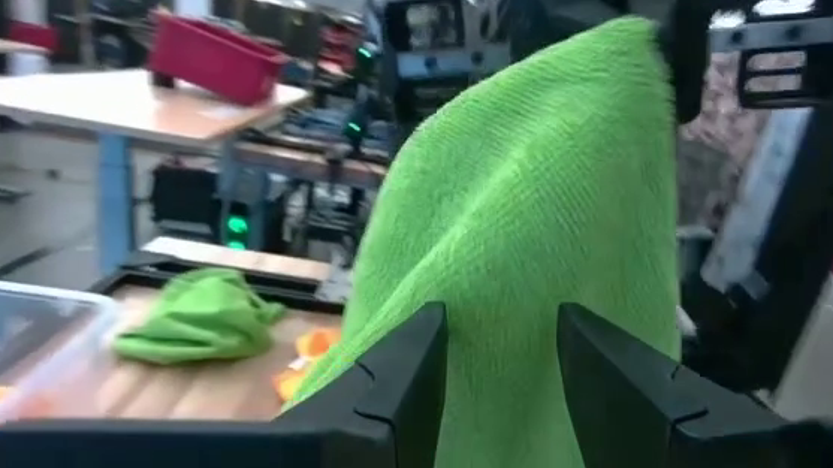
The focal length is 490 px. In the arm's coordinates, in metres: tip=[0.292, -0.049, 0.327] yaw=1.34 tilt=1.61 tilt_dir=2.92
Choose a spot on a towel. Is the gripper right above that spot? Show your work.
Towel: pixel (536, 226)
Spot straight below the gripper: (508, 328)
Gap right in the image: about 0.003 m
Gap up in the image: about 0.008 m
Image right, in the arm's axes = (cos(yaw), sin(yaw)) = (cos(1.34), sin(1.34)) = (0.229, 0.973)
Image up, in the arm's axes = (-sin(yaw), cos(yaw)) = (-0.973, 0.229)
Move = gap right * image right + gap up * image up = 0.003 * (0.229, 0.973) + 0.008 * (-0.973, 0.229) = (-0.007, 0.005) m
New position = tip + move = (0.292, -0.049) + (-0.007, 0.005) = (0.285, -0.044) m
Distance to move = sqrt((-0.007)^2 + 0.005^2) = 0.009 m
Lined up (within 0.02 m)? 0.009 < 0.02, so yes
